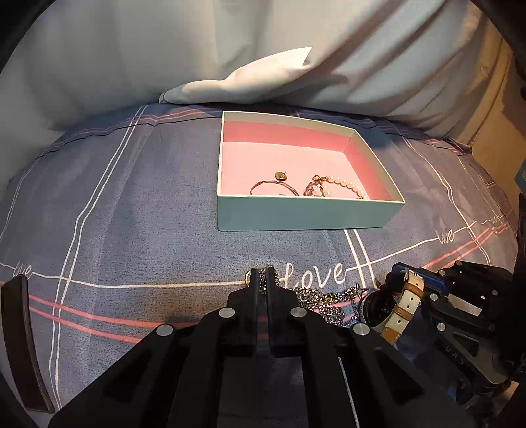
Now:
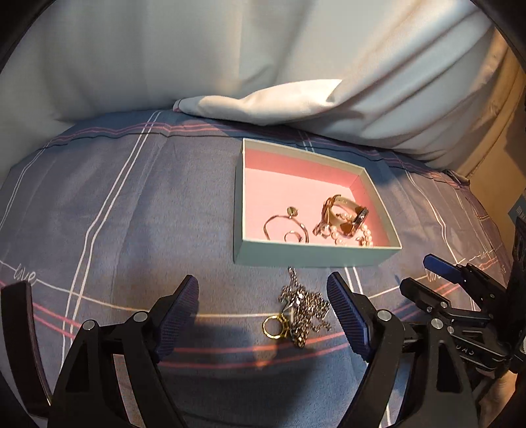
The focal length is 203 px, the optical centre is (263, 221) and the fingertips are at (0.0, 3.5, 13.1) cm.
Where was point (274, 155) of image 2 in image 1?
[259, 125]
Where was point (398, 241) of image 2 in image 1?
[400, 196]
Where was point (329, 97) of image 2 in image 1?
[305, 60]
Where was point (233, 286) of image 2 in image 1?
[216, 253]
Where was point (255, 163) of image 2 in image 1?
[239, 134]
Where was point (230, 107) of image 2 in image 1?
[212, 87]
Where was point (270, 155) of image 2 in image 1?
[254, 124]
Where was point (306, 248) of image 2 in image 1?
[293, 200]
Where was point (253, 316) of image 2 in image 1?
[238, 284]
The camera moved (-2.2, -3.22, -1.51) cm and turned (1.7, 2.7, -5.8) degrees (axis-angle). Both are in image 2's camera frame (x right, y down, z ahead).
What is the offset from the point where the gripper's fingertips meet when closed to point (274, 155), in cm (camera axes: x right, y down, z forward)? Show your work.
In image 1: (259, 125)
Lens distortion: too large to triangulate
Estimated depth ≈ 26.4 cm
Right of the camera ≈ 1.6 cm
Down from the camera ≈ -8.9 cm
Offset = (right, down, depth) - fingertips = (1.6, -8.9, 26.4) - (0.0, 3.5, 13.1) = (1.6, -12.4, 13.3) cm
Is that point where the fingertips would close? no
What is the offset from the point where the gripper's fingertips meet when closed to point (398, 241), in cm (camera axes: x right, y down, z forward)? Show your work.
In image 1: (400, 196)
Lens distortion: too large to triangulate
Estimated depth ≈ 21.0 cm
Right of the camera ≈ 16.9 cm
Down from the camera ≈ 2.5 cm
Offset = (right, down, depth) - fingertips = (16.9, 2.5, 21.0) - (0.0, 3.5, 13.1) = (16.9, -1.0, 7.9) cm
Is that point where the fingertips would close? no
